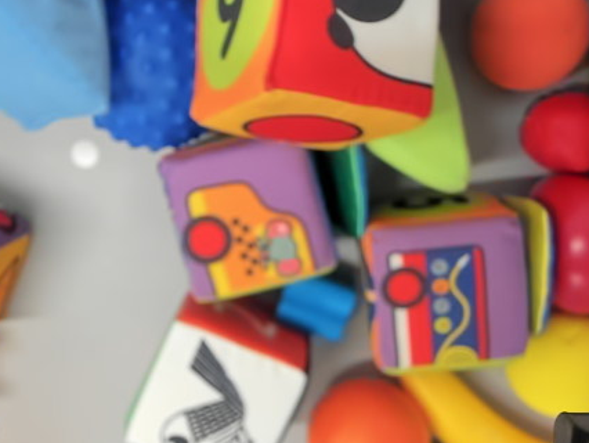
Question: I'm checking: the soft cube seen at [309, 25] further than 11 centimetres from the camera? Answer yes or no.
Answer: Yes.

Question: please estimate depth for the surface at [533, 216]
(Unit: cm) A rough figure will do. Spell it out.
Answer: Thirty-seven centimetres.

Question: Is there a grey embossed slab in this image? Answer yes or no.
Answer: No.

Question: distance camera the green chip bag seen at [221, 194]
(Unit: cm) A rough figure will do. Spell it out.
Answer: Not in frame.

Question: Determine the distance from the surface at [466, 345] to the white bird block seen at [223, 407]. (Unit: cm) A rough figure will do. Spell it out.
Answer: Thirteen centimetres.

